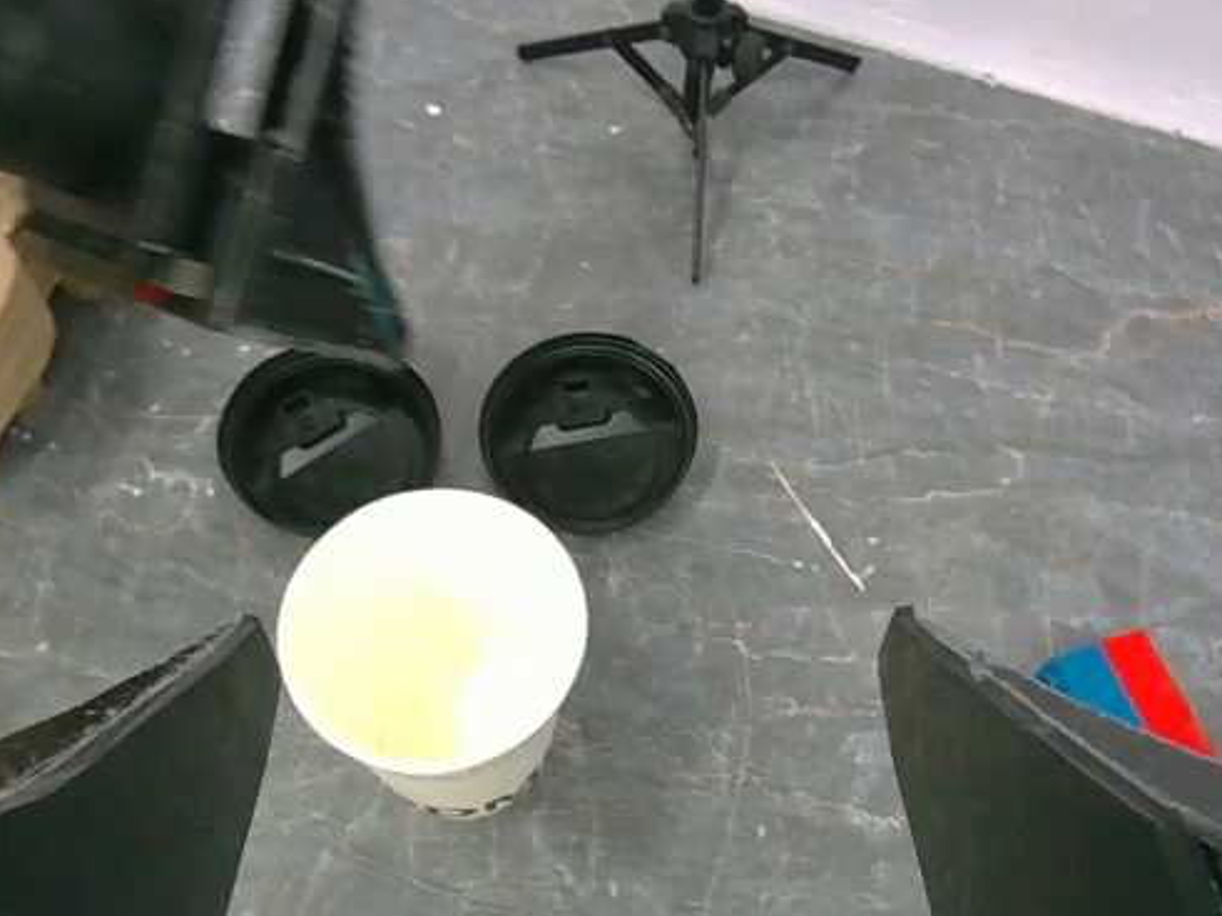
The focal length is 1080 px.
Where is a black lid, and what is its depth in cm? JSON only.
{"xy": [332, 419], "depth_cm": 46.5}
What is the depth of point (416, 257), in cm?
52.6
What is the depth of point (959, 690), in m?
0.121
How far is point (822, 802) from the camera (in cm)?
39.9
